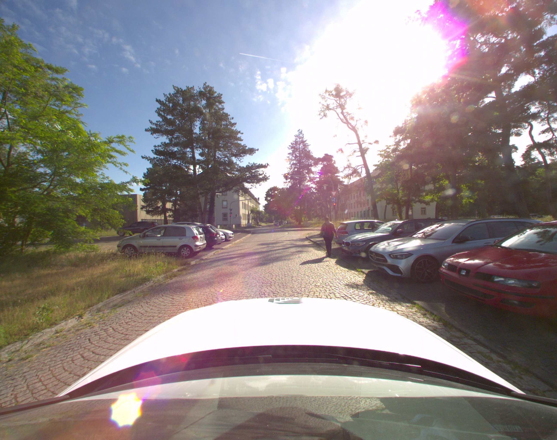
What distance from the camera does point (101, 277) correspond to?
5585mm

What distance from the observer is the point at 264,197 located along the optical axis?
2673 inches

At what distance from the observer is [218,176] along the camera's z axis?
92.8ft

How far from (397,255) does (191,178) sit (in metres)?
27.1

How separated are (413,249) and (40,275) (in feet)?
34.1

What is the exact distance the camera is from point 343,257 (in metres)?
8.61

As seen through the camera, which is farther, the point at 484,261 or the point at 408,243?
the point at 408,243

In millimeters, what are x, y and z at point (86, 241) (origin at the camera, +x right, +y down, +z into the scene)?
(-8806, 1019, 9389)

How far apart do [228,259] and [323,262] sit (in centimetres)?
382

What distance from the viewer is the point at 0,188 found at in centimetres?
725

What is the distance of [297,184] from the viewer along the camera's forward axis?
51425 mm

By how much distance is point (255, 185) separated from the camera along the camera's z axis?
3157 centimetres

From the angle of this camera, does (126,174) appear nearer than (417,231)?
No

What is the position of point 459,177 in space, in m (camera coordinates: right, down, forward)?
(8.85, -2.02, 10.38)

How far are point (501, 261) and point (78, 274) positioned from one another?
9825 millimetres

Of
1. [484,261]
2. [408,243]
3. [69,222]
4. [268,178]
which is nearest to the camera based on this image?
[484,261]

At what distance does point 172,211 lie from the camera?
49.1 metres

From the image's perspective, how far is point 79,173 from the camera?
27.7 feet

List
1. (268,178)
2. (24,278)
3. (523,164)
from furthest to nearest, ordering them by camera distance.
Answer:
(268,178) > (523,164) > (24,278)

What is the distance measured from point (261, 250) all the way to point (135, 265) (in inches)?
220

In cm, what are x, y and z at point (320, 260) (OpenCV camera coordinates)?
(147, 158, 806)

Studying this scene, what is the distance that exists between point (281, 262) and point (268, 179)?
2354 centimetres
